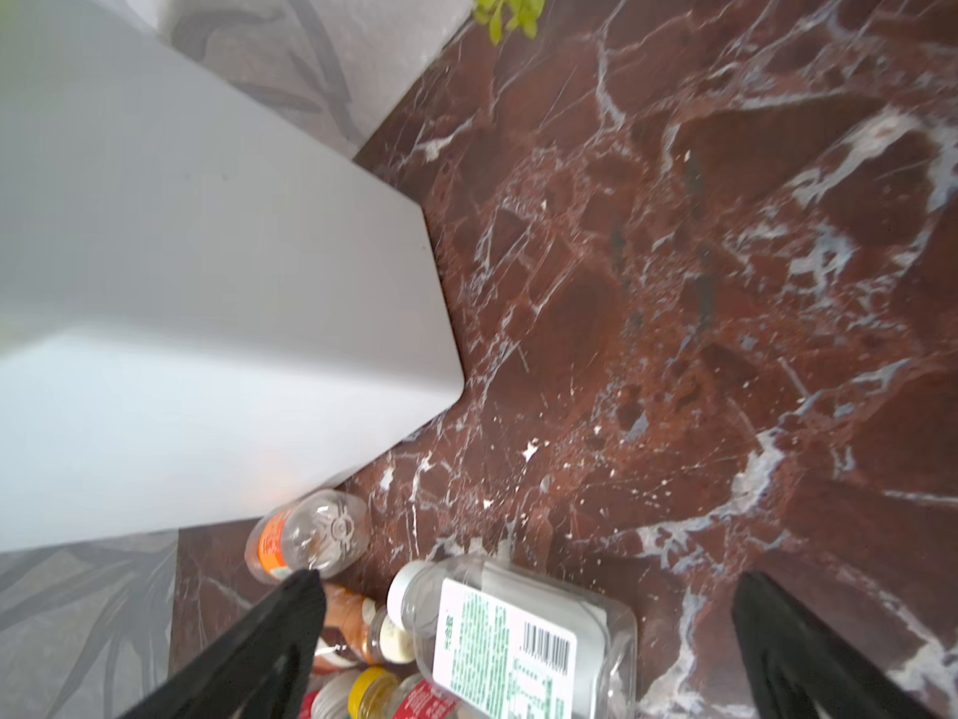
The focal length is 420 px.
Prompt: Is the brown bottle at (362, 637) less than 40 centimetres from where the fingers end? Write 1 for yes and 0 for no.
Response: 1

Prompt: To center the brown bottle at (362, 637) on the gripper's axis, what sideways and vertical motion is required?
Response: 11.0 centimetres to the left and 21.3 centimetres down

